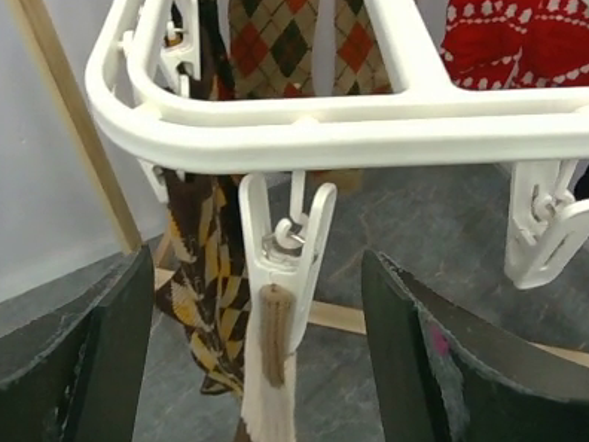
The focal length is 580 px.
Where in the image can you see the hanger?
(387, 124)

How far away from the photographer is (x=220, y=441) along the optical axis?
23.93 inches

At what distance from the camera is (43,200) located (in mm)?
665

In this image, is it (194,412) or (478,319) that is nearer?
(478,319)

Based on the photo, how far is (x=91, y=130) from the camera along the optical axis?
501 mm

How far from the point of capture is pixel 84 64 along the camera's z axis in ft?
1.84

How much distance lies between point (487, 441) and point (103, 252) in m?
0.73

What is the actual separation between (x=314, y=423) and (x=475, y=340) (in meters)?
0.56

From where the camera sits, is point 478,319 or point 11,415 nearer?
point 11,415

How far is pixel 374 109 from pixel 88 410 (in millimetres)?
104

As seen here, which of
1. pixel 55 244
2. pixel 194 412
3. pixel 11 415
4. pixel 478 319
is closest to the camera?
pixel 11 415

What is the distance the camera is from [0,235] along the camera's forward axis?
0.67m

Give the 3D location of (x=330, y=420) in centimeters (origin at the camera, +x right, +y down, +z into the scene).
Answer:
(3.7, 20.6, 61.8)

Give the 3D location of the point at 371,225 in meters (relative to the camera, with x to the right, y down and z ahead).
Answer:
(0.098, 0.005, 0.762)

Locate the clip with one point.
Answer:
(281, 250)

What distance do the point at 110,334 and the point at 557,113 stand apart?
0.424 ft

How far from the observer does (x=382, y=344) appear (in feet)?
0.41

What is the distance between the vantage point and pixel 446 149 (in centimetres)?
15.6

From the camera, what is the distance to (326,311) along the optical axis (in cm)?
65.5
